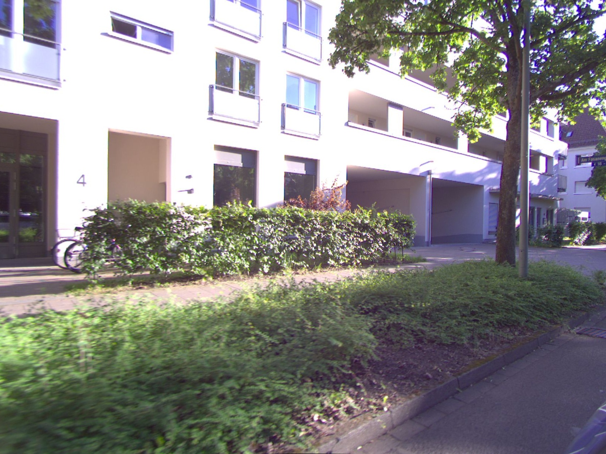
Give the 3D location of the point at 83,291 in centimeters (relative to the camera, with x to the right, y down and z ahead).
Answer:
(-372, 105, 645)

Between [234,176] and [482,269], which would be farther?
[234,176]

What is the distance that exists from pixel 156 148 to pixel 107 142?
1536 mm

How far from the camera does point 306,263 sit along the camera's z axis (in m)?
10.5

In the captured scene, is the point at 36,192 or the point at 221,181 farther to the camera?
the point at 221,181

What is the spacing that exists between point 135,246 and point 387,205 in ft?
55.7

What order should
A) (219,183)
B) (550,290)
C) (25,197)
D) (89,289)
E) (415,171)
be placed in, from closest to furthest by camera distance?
(550,290)
(89,289)
(25,197)
(219,183)
(415,171)

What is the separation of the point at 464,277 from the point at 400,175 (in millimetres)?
14965

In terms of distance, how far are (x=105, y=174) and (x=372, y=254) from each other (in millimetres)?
7819

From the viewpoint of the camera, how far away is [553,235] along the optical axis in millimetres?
21150

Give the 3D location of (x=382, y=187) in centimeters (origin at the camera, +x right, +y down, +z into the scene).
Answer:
(470, -221, 2199)

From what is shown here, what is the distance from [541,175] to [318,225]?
90.0ft

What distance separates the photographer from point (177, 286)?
7215mm

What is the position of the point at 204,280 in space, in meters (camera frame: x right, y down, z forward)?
(-2.00, 1.05, 7.69)

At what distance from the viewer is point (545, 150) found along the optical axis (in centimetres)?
2984

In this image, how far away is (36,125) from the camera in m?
10.5

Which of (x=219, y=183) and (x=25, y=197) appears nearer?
(x=25, y=197)

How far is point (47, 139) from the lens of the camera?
11.4m

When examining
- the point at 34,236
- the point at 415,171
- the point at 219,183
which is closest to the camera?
the point at 34,236

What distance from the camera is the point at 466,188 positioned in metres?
24.7

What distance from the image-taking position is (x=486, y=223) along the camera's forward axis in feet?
78.1

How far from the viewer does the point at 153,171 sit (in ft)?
43.3

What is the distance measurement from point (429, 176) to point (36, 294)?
1782 centimetres
